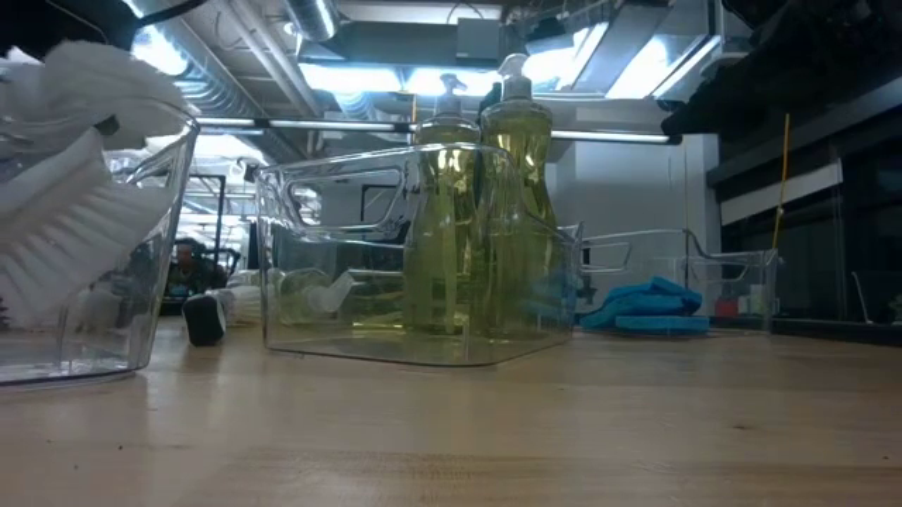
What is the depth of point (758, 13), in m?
0.353
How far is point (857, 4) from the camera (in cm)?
25.6
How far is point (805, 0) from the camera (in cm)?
32.1
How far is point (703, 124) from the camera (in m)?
0.372
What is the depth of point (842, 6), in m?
0.283
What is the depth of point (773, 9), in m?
0.341
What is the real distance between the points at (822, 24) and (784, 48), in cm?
2.3
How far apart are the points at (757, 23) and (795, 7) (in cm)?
8.7
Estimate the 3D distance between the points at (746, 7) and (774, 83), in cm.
10.1
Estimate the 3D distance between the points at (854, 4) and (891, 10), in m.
0.033
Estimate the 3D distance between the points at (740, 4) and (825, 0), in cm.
5.9
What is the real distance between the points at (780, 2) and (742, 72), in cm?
8.1
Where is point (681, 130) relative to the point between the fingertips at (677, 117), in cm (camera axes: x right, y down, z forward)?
1.6, 0.3, 2.5
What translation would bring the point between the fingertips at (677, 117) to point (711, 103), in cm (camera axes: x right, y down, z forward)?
0.7, 0.0, -3.3
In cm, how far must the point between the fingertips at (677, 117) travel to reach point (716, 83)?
3.8
